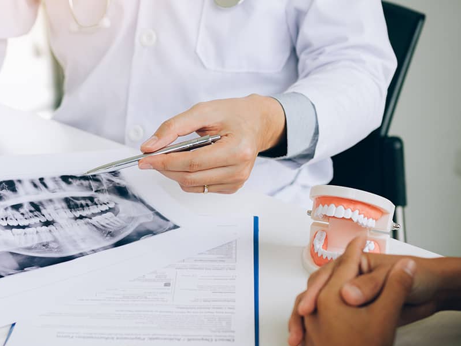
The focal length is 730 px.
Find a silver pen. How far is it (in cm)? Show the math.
Position in the image: (163, 150)
Opposite edges: (84, 174), (220, 135)
Size in pixels = √((220 − 84)² + (174 − 135)²) = 141 px
Actual size ≈ 13.3 cm
Distance = focal length × actual size / size in pixels = 730 × 13.3 / 141 = 68.9 cm
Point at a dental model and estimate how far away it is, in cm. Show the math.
Position in the image: (345, 223)
Opposite edges: (303, 250), (393, 204)
Size in pixels = √((393 − 303)² + (250 − 204)²) = 101 px
Actual size ≈ 8.7 cm
Distance = focal length × actual size / size in pixels = 730 × 8.7 / 101 = 62.9 cm
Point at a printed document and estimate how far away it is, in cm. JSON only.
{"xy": [46, 229], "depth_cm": 67.0}
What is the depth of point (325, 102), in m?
0.777
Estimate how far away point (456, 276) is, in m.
0.557
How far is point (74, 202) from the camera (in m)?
0.712
